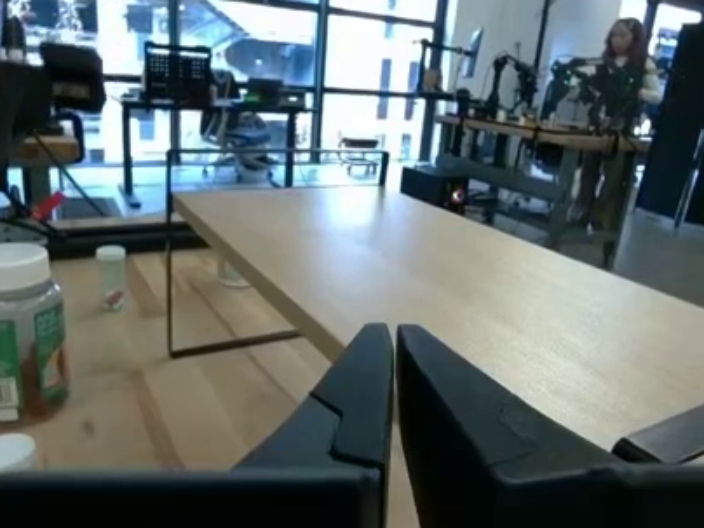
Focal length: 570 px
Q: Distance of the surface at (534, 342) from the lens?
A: 23.3cm
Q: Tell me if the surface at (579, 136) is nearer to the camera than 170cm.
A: no
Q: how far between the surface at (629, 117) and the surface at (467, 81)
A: 148.2cm
